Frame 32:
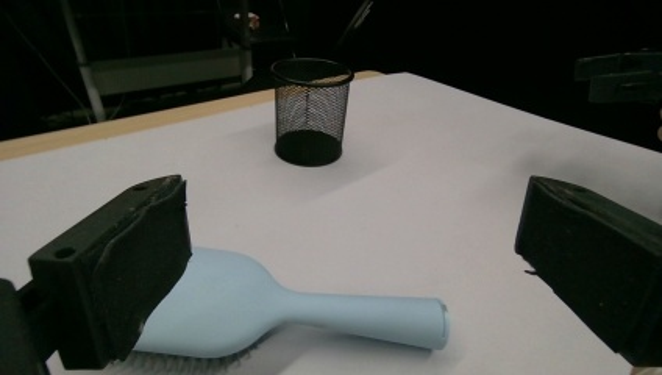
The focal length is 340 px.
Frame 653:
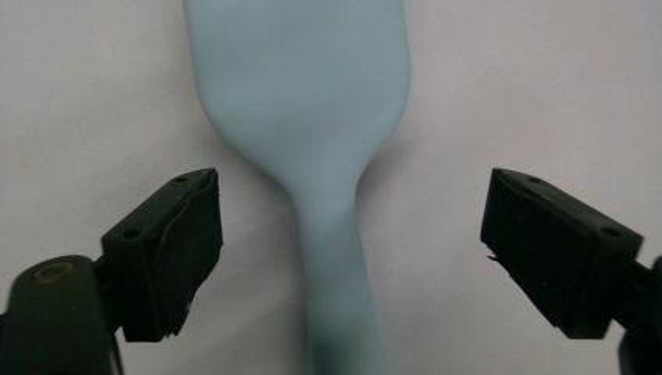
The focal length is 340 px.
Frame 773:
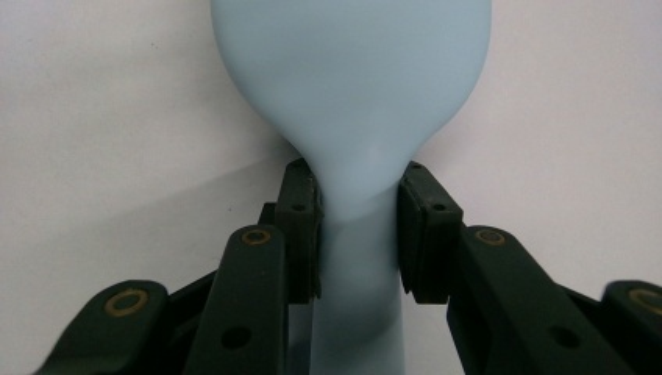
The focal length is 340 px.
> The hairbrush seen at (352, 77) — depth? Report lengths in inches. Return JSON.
{"value_in": 3}
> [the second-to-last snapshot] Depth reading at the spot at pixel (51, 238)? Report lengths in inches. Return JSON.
{"value_in": 5}
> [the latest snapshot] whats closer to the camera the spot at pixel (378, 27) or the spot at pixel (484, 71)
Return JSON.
{"value": "spot at pixel (378, 27)"}
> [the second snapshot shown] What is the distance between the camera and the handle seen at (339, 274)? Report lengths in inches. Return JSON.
{"value_in": 4}
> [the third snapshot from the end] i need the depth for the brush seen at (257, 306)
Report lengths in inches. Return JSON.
{"value_in": 8}
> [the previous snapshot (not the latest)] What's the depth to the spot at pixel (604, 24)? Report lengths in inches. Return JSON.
{"value_in": 6}
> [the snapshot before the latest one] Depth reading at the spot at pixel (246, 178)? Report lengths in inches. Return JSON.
{"value_in": 5}
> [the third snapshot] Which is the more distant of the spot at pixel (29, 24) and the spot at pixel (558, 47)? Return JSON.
{"value": "spot at pixel (558, 47)"}
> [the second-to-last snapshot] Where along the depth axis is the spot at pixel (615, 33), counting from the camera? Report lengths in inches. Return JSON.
{"value_in": 6}
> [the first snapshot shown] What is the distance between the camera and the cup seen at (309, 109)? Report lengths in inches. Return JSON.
{"value_in": 14}
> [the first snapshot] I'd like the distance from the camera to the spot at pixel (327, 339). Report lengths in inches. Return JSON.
{"value_in": 9}
